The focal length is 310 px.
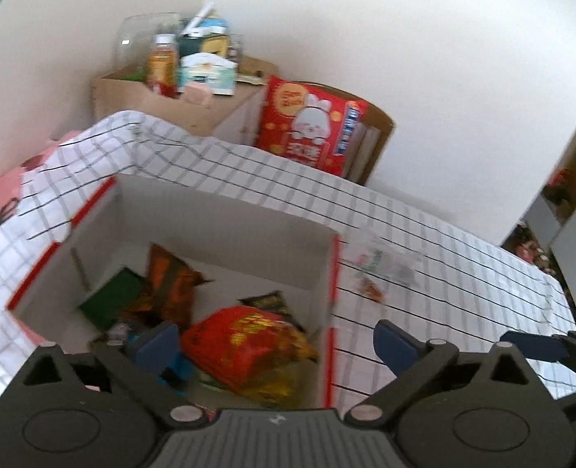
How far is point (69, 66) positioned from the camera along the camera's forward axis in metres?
0.477

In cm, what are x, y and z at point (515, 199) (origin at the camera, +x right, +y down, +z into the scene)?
(104.9, -17.1, 112.3)

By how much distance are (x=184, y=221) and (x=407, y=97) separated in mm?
999

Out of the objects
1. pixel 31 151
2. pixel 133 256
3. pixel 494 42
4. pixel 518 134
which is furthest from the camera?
pixel 518 134

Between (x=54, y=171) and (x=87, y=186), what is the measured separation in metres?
0.094

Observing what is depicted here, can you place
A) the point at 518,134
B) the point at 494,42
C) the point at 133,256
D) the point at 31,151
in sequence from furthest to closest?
the point at 518,134, the point at 494,42, the point at 31,151, the point at 133,256

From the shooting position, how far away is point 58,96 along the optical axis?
0.485m

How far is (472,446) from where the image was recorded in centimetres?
4.1

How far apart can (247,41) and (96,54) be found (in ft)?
2.027

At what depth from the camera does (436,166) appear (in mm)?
1144

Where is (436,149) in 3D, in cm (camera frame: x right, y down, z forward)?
(59.5, -34.5, 109.7)

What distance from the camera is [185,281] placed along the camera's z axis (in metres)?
0.307

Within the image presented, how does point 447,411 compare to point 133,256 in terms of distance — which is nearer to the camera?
point 447,411

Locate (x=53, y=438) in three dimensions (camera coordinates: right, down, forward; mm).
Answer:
(-47, 41, 37)

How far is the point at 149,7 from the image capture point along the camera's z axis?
0.629 m

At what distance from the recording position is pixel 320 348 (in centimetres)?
25.1

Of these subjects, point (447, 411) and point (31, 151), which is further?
point (31, 151)

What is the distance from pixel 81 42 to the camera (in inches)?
18.64

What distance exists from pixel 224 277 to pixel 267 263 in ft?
0.192

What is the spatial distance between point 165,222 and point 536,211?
3.192 meters

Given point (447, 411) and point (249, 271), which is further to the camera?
point (249, 271)

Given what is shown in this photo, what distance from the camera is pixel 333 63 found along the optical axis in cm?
99.0

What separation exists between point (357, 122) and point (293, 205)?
0.667m
